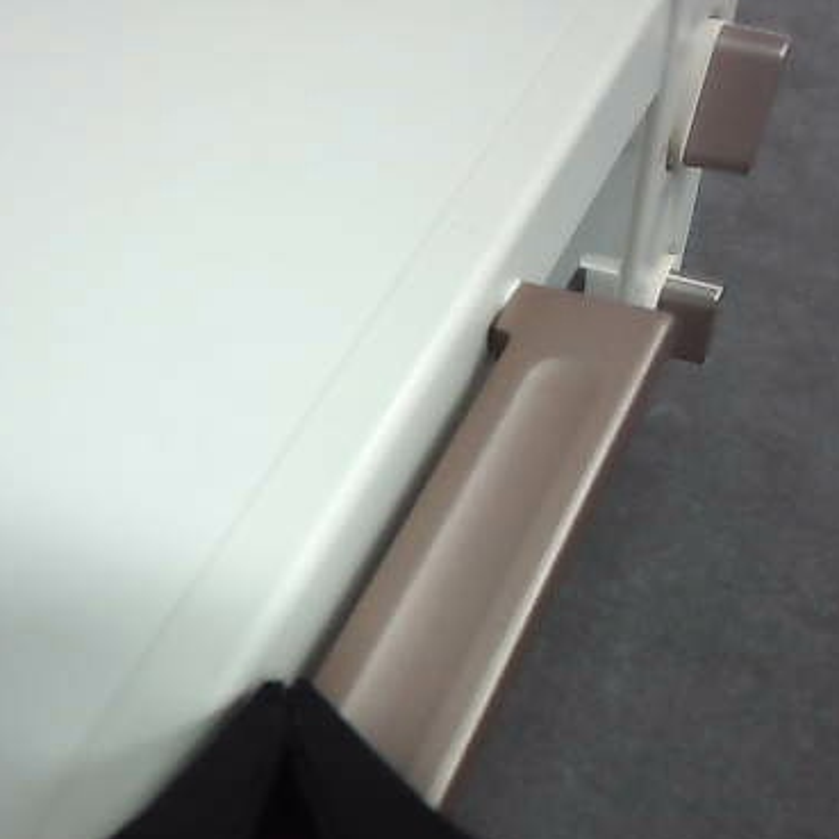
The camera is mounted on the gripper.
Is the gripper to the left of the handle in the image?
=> Yes.
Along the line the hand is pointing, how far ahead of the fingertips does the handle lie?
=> 3.7 cm.
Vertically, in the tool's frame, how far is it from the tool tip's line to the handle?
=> Estimate: 1.4 cm up.
